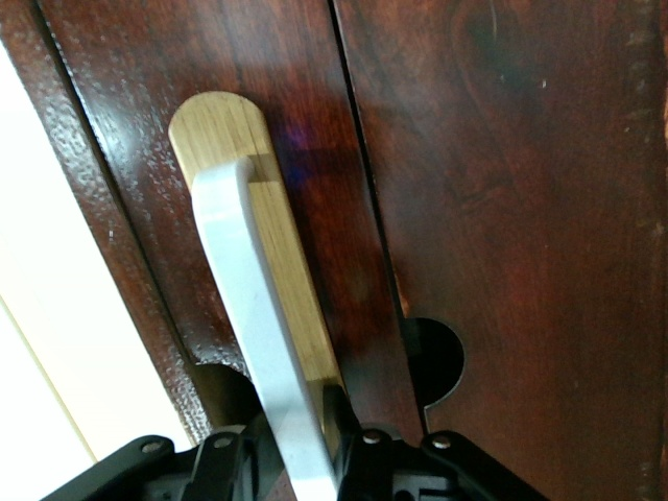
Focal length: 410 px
the pale wood strip at x=292, y=303 compared to the spot at pixel x=478, y=413, nearer: the pale wood strip at x=292, y=303
depth at the round notch at x=438, y=360: 15.7 cm
depth of the spot at pixel x=309, y=61: 12.2 cm
the spot at pixel x=394, y=261 depth value: 14.3 cm
further back: the spot at pixel x=182, y=352 or the spot at pixel x=161, y=62: the spot at pixel x=182, y=352
the round notch at x=438, y=360 ↔ the pale wood strip at x=292, y=303 distance: 6.3 cm
the spot at pixel x=161, y=62 ↔ the spot at pixel x=65, y=207 distance: 5.7 cm
camera range to the spot at pixel x=591, y=123: 13.1 cm
